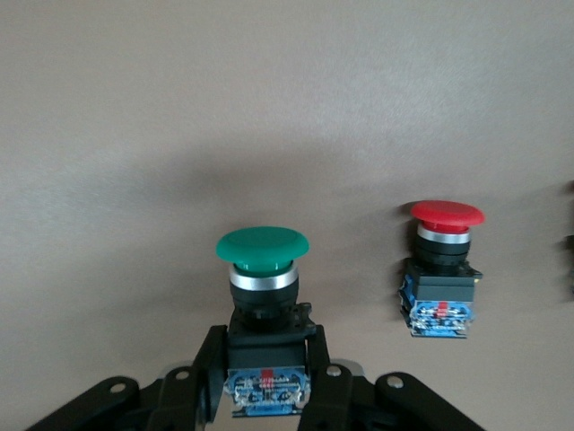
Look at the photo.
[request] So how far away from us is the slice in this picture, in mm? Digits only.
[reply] no slice in this image
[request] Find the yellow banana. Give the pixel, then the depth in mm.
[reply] not in frame
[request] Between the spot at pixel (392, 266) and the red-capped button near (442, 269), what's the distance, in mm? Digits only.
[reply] 33
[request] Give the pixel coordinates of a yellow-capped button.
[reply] yellow-capped button not found
